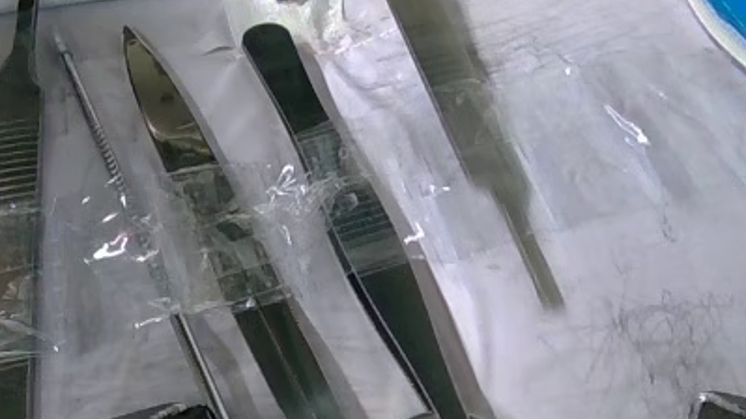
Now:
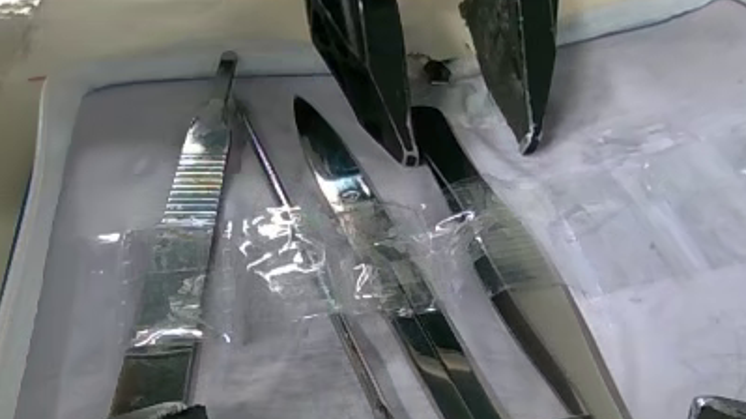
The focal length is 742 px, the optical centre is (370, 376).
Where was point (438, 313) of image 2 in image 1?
[284, 303]
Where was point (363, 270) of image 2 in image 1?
[204, 255]
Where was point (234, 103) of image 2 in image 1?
[47, 48]
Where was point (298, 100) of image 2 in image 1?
[127, 32]
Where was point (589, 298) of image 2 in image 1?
[445, 264]
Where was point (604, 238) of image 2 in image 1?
[460, 196]
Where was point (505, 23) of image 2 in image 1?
out of view
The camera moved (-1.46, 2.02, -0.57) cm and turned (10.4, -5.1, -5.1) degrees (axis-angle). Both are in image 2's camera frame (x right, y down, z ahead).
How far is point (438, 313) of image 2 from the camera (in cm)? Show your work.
Match in image 1: (284, 303)
Lens distortion: small
With the camera's turn undone = (284, 303) rotated by (-10.4, 5.1, 5.1) degrees = (351, 434)
Shift in y = 434 − 313 = 121 px
Pixels from centre = 434 − 376 = 58 px
Depth = (focal length × move down − pixels from centre × move ahead) ÷ shift = (742 × 2.02 − 58 × (-0.57)) ÷ 121 = (1498.84 − (-33.06)) ÷ 121 = 1531.9 ÷ 121 = 12.7 cm
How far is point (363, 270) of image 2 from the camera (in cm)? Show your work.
Match in image 1: (204, 255)
Lens distortion: small
With the camera's turn undone = (204, 255) rotated by (-10.4, 5.1, 5.1) degrees = (279, 381)
Shift in y = 381 − 270 = 111 px
Pixels from centre = 381 − 376 = 5 px
Depth = (focal length × move down − pixels from centre × move ahead) ÷ shift = (742 × 2.02 − 5 × (-0.57)) ÷ 111 = (1498.84 − (-2.85)) ÷ 111 = 1501.69 ÷ 111 = 13.5 cm
